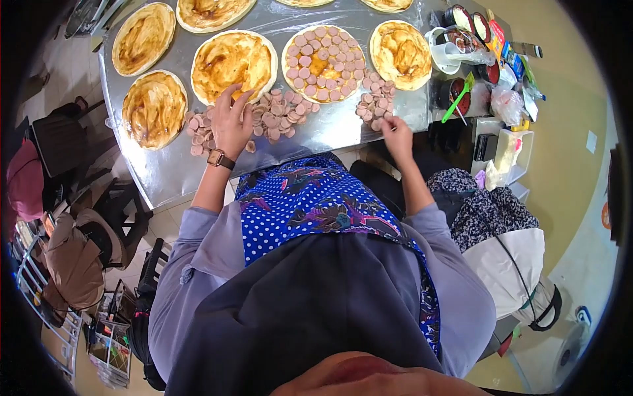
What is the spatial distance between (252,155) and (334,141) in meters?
0.219

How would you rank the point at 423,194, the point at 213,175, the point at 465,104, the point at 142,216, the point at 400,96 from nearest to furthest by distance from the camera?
the point at 213,175, the point at 423,194, the point at 400,96, the point at 465,104, the point at 142,216

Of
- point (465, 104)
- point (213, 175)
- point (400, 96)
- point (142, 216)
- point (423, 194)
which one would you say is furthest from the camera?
point (142, 216)

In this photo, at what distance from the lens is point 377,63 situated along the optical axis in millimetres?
418

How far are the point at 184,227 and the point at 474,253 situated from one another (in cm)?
75.3

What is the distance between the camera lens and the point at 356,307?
0.150 meters

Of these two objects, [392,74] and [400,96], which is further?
[400,96]

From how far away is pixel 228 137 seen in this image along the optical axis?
344mm

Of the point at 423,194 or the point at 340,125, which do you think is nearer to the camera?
the point at 423,194

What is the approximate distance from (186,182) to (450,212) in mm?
817

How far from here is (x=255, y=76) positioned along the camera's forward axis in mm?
388

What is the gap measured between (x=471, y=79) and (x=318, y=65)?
1.863 ft

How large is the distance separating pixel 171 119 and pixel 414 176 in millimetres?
592

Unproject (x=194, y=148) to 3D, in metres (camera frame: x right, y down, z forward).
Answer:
(-0.306, -0.117, 0.432)

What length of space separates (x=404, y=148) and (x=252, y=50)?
423mm

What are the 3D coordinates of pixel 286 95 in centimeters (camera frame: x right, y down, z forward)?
(-7.0, -23.7, 43.5)

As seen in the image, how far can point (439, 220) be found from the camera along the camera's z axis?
37.6cm

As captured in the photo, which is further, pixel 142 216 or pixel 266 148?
pixel 142 216

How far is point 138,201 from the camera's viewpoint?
102.4cm

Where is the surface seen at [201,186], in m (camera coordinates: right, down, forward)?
(-0.218, -0.018, 0.341)

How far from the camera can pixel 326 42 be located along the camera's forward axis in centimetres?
37.3

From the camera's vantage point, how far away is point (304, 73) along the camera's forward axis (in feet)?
1.322

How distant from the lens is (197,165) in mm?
461
